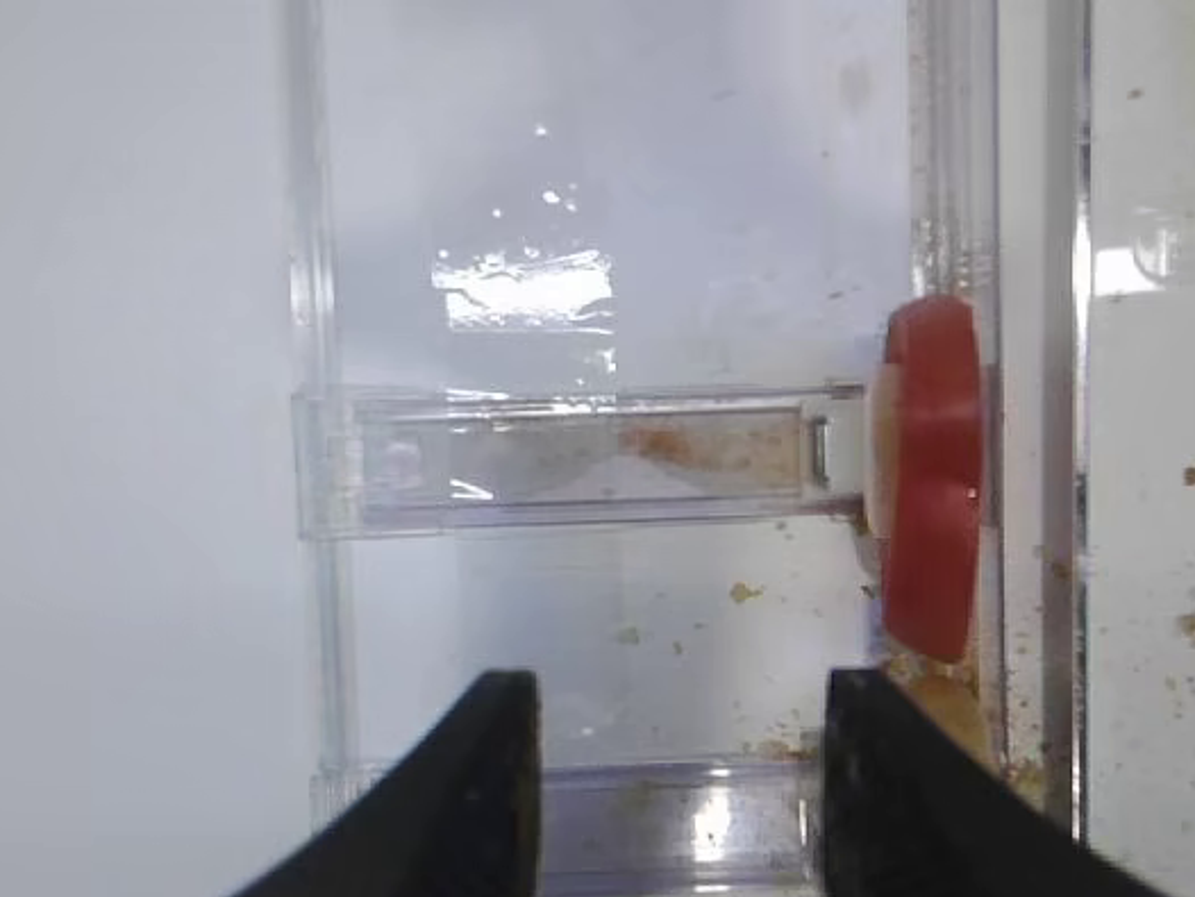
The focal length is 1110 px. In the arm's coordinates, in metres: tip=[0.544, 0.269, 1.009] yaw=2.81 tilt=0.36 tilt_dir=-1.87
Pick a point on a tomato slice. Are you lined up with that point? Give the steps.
Tomato slice: pixel (932, 346)
Where the gripper would land: (681, 584)
Offset right in the picture: about 0.053 m
Offset up in the picture: about 0.056 m
Picture right, in the arm's axes = (cos(yaw), sin(yaw)) = (cos(2.81), sin(2.81)) = (-0.946, 0.326)
Picture up, in the arm's axes = (-sin(yaw), cos(yaw)) = (-0.326, -0.946)
Move = offset right * picture right + offset up * picture up = 0.053 * (-0.946, 0.326) + 0.056 * (-0.326, -0.946) = (-0.068, -0.036) m
New position = tip + move = (0.544, 0.269) + (-0.068, -0.036) = (0.476, 0.233) m
Length of the move = sqrt((-0.068)^2 + (-0.036)^2) = 0.077 m
Lined up (within 0.02 m)? 0.077 >= 0.02, so no
